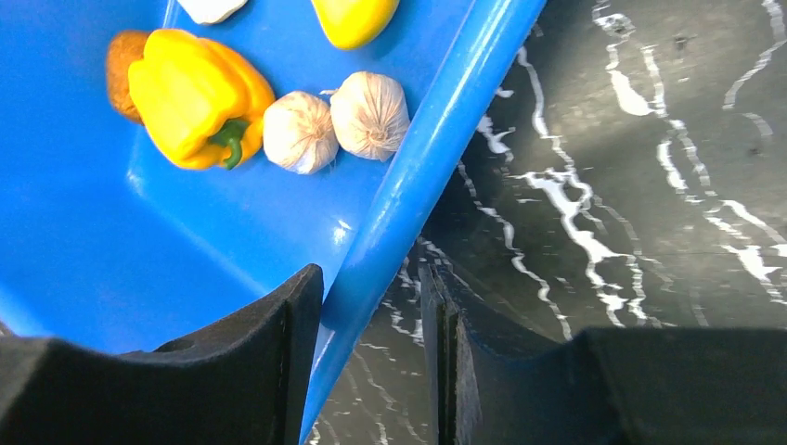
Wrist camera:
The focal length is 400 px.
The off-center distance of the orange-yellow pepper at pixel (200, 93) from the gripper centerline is 4 inches left.
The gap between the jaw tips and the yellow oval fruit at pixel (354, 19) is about 5 inches.
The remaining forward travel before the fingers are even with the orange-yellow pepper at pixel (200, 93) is 5 inches.
